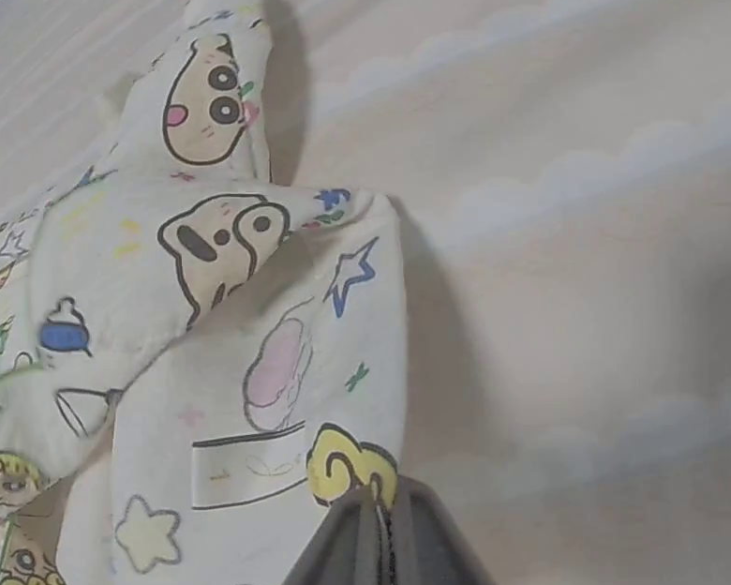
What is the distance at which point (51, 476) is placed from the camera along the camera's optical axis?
162 millimetres

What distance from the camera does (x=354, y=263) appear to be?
132 millimetres

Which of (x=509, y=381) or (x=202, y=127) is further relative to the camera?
(x=202, y=127)

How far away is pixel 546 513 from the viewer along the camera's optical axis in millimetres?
116

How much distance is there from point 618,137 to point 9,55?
77.7 cm

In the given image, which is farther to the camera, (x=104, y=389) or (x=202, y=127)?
(x=202, y=127)

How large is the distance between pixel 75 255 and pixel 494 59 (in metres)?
0.161

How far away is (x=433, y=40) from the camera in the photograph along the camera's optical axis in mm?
178

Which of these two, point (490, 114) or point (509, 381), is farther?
point (490, 114)

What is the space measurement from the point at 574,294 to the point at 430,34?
0.122 metres

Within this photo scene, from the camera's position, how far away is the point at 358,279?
128 millimetres

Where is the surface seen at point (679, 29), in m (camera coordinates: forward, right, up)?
(0.133, 0.109, 0.088)

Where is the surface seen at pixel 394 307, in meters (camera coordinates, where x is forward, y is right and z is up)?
(0.119, 0.007, -0.004)

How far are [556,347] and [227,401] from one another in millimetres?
94

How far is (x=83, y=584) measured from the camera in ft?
0.502

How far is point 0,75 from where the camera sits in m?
0.530

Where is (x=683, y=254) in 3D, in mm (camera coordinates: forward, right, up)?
(118, 87, 9)

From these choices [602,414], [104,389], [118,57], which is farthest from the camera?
[118,57]

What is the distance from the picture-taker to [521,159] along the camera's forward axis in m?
0.147

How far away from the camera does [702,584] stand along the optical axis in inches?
3.64

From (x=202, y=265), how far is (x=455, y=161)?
88 millimetres

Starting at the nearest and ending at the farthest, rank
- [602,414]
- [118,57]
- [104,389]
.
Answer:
[602,414]
[104,389]
[118,57]

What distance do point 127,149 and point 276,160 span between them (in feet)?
0.198
